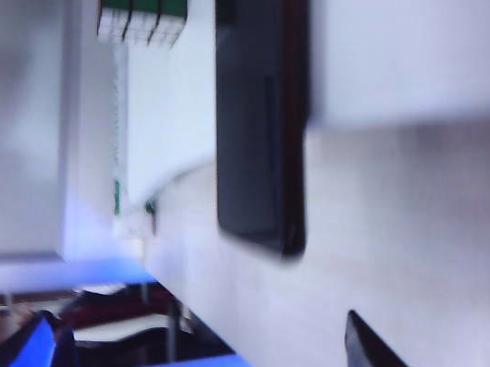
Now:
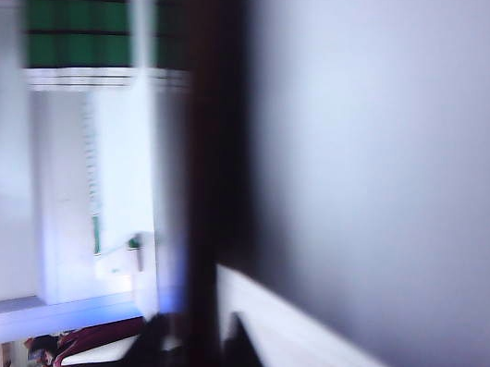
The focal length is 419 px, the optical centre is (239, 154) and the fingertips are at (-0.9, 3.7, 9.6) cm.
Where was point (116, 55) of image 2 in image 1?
[173, 9]
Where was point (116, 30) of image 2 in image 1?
out of view
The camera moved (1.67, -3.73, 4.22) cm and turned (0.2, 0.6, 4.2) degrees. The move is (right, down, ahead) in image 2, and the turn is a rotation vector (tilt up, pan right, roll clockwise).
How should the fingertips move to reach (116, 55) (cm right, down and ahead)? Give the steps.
In image 1: (173, 9)
Lens distortion: small
Corrected for the turn = (173, 9) rotated by (-0.2, -0.6, -4.2) degrees = (158, 16)
Parallax in x = 158 − 116 = 42 px
Pixels from centre = 158 − 239 = -81 px
Depth = (focal length × move right − pixels from centre × move ahead) / parallax = (419 × 1.67 − (-81) × 4.22) / 42 = (699.73 − (-341.82)) / 42 = 1041.55 / 42 = 24.8 cm
Right of the camera = (x − centre x) × depth / focal length = (116 − 239) × 24.8 / 419 = -7.3 cm
Down from the camera = (y − centre y) × depth / focal length = (55 − 154) × 24.8 / 419 = -5.9 cm
From the fingertips = (right, down, depth) − fingertips = (-7.3, -5.9, 24.8) − (-0.9, 3.7, 9.6) = (-6.4, -9.6, 15.2) cm
Between the fingers? no
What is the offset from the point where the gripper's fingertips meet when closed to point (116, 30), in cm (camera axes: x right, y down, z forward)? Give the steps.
In image 1: out of view, so can't triangulate
Depth by eye ≈ 24.2 cm
Right of the camera = (x − centre x) × depth / focal length = (116 − 239) × 24.2 / 419 = -7.1 cm
Down from the camera = (y − centre y) × depth / focal length = (30 − 154) × 24.2 / 419 = -7.2 cm
From the fingertips = (right, down, depth) − fingertips = (-7.1, -7.2, 24.2) − (-0.9, 3.7, 9.6) = (-6.2, -10.9, 14.6) cm
Between the fingers? no
